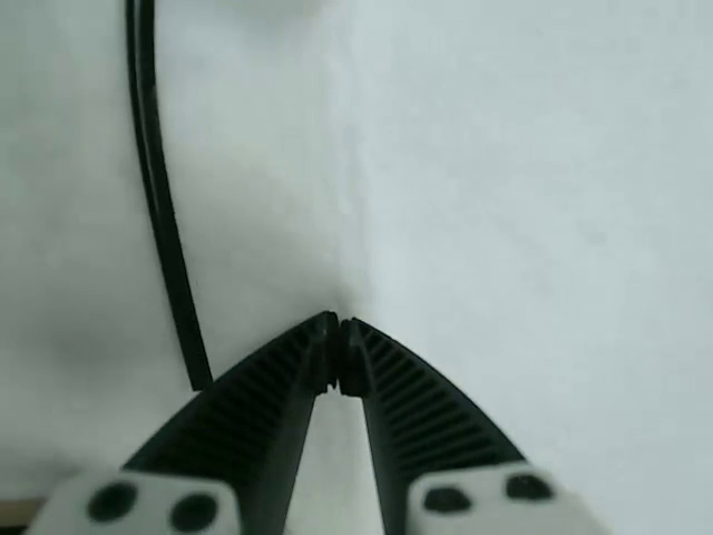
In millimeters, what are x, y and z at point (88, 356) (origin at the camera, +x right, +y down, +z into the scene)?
(-67, 21, 122)

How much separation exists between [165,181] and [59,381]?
2.29 inches

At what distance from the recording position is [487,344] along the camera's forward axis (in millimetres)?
130

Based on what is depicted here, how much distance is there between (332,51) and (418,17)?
0.062 feet

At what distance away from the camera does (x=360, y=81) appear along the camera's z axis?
0.347 ft

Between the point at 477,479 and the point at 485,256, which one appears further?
the point at 485,256

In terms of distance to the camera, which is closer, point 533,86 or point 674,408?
point 533,86

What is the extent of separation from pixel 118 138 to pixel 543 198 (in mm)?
95

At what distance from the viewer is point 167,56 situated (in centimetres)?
10.1

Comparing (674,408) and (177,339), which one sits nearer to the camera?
(177,339)

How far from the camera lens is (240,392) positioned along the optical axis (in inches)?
3.85

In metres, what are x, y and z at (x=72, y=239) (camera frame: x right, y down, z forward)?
(-0.065, -0.006, 0.112)

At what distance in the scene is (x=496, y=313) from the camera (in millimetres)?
127

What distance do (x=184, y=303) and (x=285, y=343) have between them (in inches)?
1.03

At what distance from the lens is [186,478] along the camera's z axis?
7.8 cm

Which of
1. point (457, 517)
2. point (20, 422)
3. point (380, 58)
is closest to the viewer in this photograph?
point (457, 517)

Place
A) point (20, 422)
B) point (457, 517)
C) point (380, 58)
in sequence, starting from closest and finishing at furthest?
point (457, 517) < point (380, 58) < point (20, 422)

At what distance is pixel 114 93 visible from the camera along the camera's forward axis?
4.03 inches

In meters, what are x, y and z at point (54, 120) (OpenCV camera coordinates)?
(-0.064, -0.030, 0.103)

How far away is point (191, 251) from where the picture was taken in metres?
0.12

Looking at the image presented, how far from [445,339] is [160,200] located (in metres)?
0.07

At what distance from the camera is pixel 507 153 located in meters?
0.11
